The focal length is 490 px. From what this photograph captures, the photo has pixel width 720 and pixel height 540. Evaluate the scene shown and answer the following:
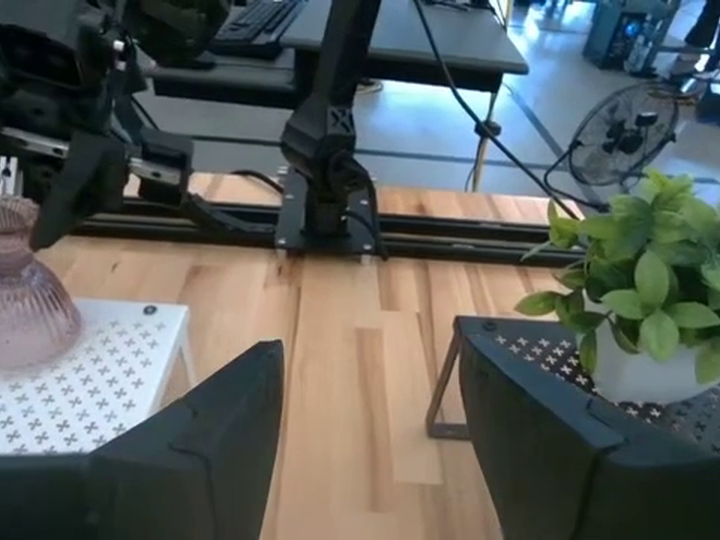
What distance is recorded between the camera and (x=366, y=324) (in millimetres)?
540

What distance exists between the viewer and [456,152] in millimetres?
2863

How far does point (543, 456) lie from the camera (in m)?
0.07

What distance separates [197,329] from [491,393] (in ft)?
1.51

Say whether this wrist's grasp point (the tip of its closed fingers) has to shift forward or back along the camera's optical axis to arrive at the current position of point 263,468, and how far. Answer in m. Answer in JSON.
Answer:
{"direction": "back", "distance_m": 0.027}

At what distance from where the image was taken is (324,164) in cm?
54.6

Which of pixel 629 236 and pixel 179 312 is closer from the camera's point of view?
pixel 629 236

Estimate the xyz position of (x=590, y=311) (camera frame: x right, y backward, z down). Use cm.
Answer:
(13.1, -28.4, 2.3)

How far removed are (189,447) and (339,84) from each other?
0.51 meters

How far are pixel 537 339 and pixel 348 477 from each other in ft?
0.62

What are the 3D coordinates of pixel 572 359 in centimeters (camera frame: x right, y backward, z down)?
(14.8, -34.7, 6.2)

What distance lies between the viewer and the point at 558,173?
2.61 metres

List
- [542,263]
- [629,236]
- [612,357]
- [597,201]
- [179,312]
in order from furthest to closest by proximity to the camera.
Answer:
1. [597,201]
2. [542,263]
3. [179,312]
4. [612,357]
5. [629,236]

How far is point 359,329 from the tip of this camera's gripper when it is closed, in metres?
0.43

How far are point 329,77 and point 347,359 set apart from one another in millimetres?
298

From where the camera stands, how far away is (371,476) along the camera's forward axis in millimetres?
405

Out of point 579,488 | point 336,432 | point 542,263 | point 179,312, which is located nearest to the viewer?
point 579,488

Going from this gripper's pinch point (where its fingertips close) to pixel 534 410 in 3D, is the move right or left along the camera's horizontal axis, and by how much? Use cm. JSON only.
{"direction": "right", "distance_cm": 2.3}

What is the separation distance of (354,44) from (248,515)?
50.2 cm

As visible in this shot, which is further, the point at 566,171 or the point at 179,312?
the point at 566,171

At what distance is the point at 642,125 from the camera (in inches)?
95.58

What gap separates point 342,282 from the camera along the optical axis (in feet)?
1.94

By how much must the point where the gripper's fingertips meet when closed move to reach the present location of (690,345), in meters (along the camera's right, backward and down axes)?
(0.157, -0.136, 0.018)

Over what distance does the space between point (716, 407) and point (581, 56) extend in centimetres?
492.2

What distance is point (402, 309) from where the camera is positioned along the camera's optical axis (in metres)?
0.56

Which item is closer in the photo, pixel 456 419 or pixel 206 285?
pixel 456 419

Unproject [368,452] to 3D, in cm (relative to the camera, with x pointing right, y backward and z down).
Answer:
(0.7, -42.1, 15.8)
